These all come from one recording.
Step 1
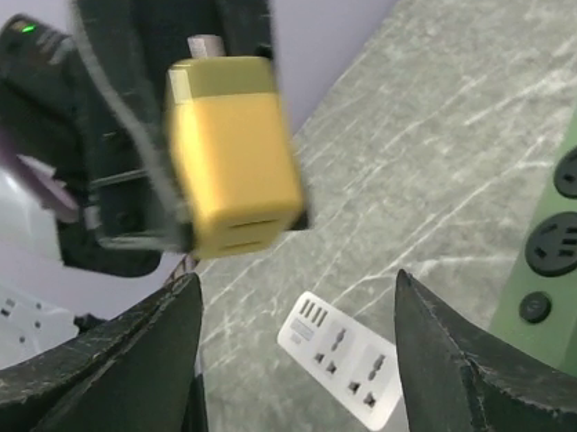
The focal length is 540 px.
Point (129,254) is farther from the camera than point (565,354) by 4.0 in.
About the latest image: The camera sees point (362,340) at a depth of 13.9 in.
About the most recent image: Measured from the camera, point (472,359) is 3.4 in away.
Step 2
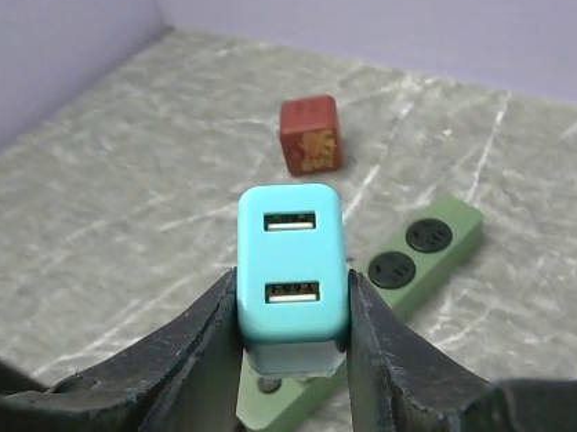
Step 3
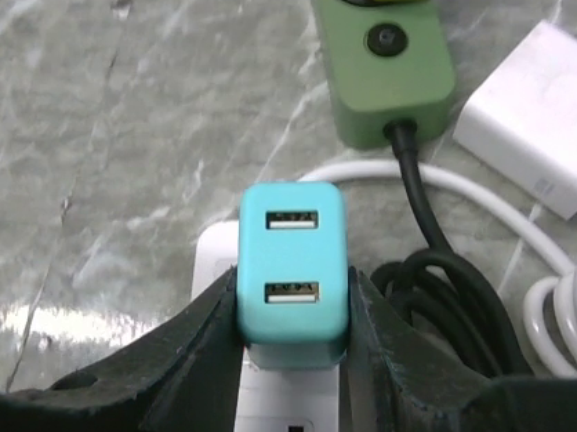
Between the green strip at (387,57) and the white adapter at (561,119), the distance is 2.7 in.
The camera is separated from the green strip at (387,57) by 8.3 in.
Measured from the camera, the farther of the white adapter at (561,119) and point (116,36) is point (116,36).
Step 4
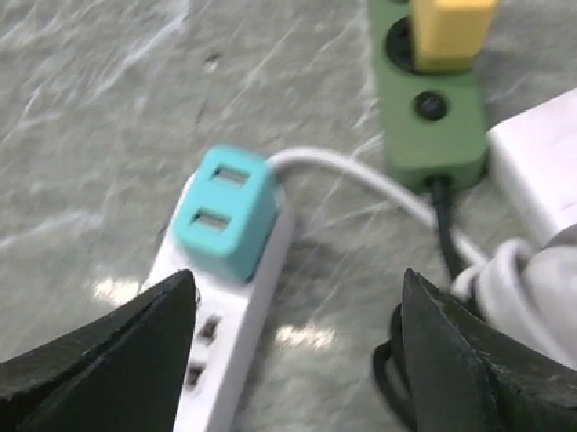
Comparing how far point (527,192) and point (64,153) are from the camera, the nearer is point (527,192).
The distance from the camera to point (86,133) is 12.5 in.
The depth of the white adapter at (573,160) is 8.9 in.
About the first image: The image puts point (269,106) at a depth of 5.5 in.
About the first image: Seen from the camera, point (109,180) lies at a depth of 7.9 in.
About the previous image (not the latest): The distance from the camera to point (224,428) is 4.8 in.
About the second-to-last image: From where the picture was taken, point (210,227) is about 8.6 in away.
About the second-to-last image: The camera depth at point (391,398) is 2.9 in.
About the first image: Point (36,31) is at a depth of 10.9 in.
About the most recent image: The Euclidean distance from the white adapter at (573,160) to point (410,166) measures 2.7 in.
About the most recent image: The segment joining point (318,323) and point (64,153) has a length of 7.0 in.
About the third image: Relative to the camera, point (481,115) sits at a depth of 7.8 in.
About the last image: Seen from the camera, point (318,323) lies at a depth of 9.9 in.
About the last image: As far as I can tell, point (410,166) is 9.6 in from the camera.
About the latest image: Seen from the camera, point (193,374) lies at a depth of 8.9 in.
